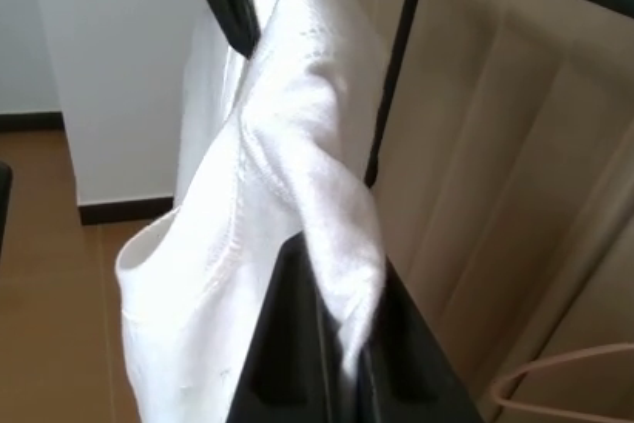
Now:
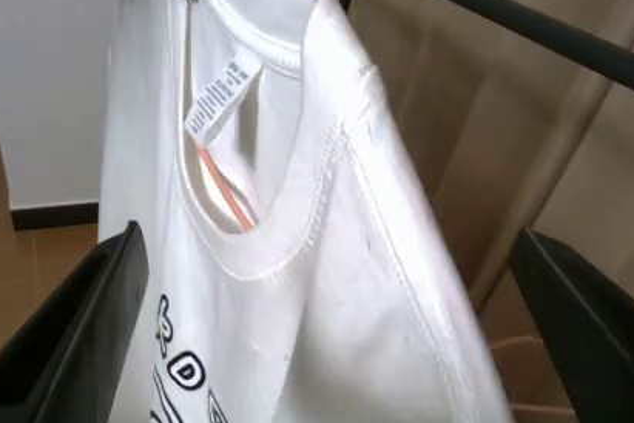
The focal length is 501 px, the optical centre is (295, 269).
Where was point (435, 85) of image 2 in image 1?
[510, 75]
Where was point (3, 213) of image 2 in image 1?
[71, 209]
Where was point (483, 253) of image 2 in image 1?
[561, 254]
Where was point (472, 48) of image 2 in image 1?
[553, 34]
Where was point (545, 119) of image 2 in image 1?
out of view
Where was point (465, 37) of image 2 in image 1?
[545, 23]
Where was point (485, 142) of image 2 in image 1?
[565, 135]
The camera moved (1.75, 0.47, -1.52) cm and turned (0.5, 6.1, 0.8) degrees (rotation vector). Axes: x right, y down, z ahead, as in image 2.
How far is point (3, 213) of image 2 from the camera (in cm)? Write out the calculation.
Same point in image 1: (71, 209)
Lens distortion: small
With the camera's turn undone = (71, 209) rotated by (-0.5, -6.1, -0.8) degrees = (3, 214)
Shift in y = 214 − 213 = 1 px, too small to triangulate
Depth ≈ 191.0 cm
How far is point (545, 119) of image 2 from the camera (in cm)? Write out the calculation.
Same point in image 1: out of view, so can't triangulate
Depth ≈ 72.8 cm
